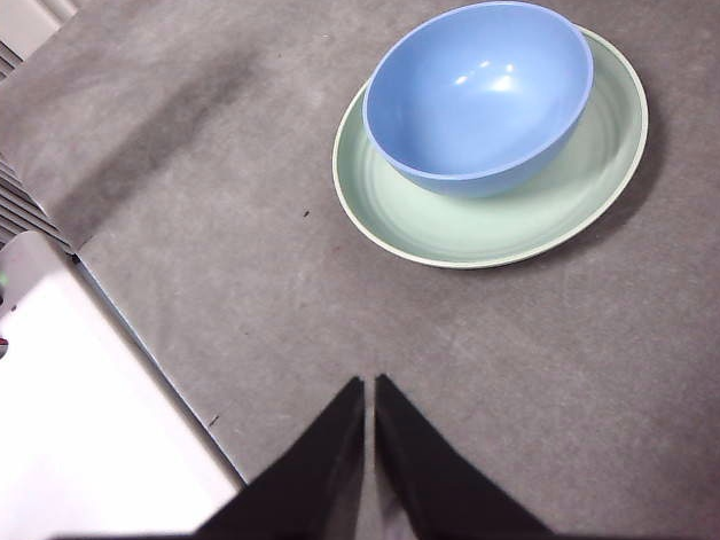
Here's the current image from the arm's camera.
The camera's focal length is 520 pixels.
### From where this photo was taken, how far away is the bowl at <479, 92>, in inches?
Around 14.1 inches.

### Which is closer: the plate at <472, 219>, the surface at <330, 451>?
The surface at <330, 451> is closest.

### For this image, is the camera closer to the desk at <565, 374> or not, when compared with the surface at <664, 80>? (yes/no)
Yes

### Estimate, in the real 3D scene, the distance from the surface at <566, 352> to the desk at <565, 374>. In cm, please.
It's about 1.2 centimeters.

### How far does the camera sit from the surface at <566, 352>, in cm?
Depth: 28.1 centimeters.

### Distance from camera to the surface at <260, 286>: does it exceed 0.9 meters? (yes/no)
No

